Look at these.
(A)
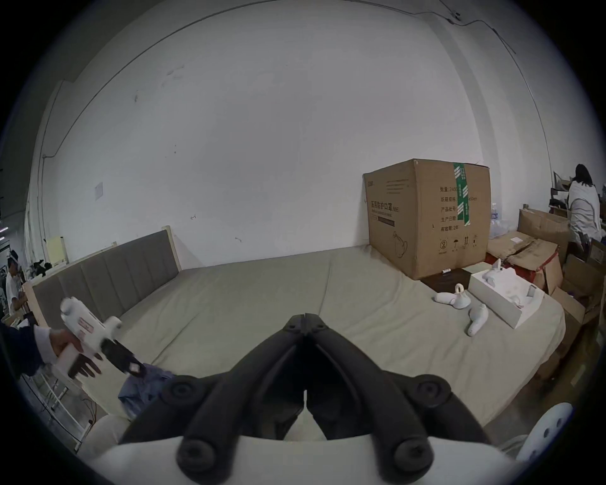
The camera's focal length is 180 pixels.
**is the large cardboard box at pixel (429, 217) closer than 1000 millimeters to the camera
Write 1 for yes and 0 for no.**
1

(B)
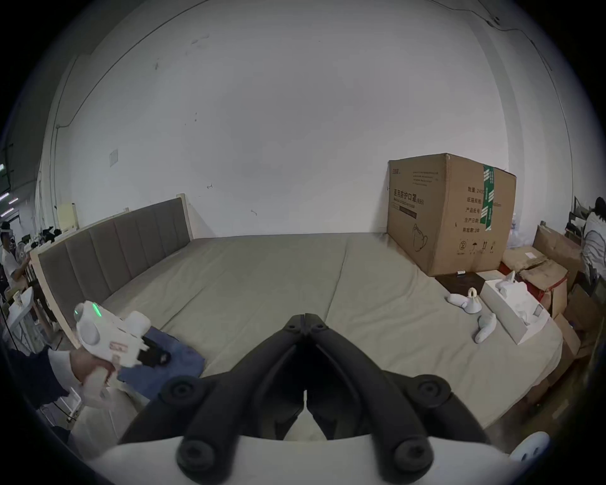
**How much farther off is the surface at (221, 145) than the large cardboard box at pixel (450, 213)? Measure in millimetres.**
532

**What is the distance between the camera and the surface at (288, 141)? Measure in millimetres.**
1035

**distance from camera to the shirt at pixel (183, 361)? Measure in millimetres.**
307

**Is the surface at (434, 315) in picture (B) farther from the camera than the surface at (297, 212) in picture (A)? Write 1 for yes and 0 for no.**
0

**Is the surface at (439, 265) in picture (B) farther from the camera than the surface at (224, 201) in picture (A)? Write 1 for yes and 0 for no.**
0

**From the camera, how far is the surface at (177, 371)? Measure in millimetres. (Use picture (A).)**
333

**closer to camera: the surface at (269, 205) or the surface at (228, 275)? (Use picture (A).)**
surface at (228, 275)

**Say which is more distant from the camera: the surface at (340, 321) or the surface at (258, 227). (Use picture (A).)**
surface at (258, 227)

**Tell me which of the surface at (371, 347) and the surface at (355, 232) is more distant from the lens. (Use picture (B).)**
surface at (355, 232)

